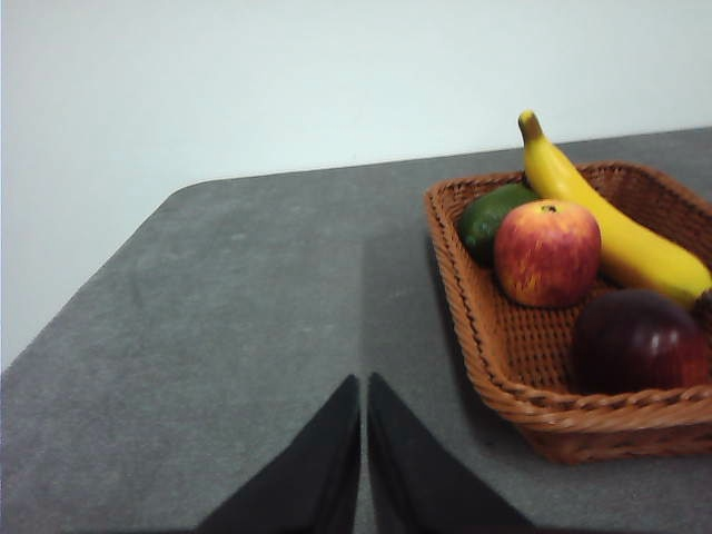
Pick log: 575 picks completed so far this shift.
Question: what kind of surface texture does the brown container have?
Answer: It has a woven, wicker-like texture.

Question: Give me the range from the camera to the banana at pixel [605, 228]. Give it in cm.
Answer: 36.7cm

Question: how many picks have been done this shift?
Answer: 575 picks

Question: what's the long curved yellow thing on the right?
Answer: a banana

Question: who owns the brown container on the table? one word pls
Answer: Unknown

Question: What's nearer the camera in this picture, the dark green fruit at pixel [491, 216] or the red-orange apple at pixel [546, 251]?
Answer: the red-orange apple

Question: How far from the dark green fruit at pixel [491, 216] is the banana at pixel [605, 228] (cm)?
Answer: 8.1cm

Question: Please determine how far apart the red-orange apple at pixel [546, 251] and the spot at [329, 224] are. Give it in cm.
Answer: 28.4cm

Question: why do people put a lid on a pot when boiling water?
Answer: The lid traps heat, so the water boils faster.

